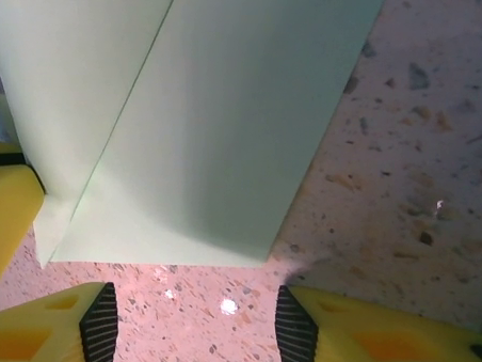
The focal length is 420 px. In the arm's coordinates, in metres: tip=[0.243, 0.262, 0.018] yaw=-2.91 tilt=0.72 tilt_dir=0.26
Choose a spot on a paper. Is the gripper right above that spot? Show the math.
Paper: pixel (197, 169)
Spot straight below the gripper: (230, 273)
Error right in the picture ≈ -0.009 m
Error up in the picture ≈ 0.026 m
Picture right, in the arm's axes = (cos(yaw), sin(yaw)) = (cos(-2.91), sin(-2.91)) = (-0.973, -0.230)
Picture up, in the arm's axes = (-sin(yaw), cos(yaw)) = (0.230, -0.973)
Move = error right × picture right + error up × picture up = -0.009 × (-0.973, -0.230) + 0.026 × (0.230, -0.973) = (0.015, -0.023) m
Target = tip + move = (0.243, 0.262) + (0.015, -0.023) = (0.258, 0.239) m
Distance to move = √(0.015² + (-0.023)²) = 0.027 m
Lined up (within 0.02 m)? 0.027 ≥ 0.02, so no
